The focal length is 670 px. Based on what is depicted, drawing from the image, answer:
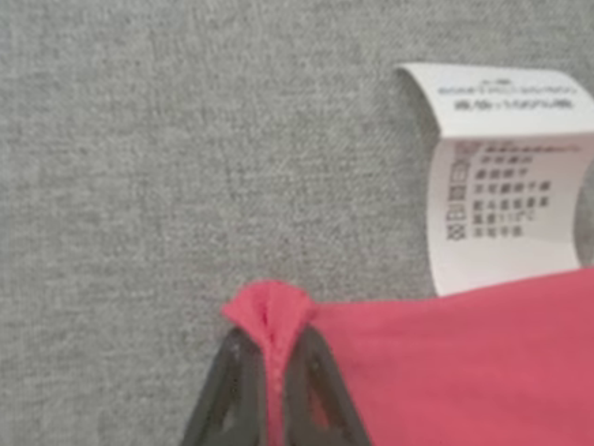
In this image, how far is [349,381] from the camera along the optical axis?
0.322 feet

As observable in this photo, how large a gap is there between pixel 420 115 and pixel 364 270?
32 mm

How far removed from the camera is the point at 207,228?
0.106m

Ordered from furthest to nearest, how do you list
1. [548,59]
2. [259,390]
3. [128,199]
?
[548,59], [128,199], [259,390]

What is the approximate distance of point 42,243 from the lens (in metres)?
0.101

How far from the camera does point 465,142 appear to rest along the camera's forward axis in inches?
4.13

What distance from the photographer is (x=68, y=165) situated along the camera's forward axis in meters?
0.107

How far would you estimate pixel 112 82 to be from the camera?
0.115m

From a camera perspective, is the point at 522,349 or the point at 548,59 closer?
the point at 522,349

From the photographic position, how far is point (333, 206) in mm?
110

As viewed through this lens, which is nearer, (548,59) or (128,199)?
(128,199)

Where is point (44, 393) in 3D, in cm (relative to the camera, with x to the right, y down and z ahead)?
(-3.6, 2.4, 9.1)

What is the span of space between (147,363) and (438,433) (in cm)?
4.4

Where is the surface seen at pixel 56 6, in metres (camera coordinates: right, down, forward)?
(-0.043, -0.038, 0.121)

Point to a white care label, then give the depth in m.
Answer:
[511, 175], 0.109 m

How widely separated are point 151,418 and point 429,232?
53 millimetres

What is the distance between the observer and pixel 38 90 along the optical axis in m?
0.112
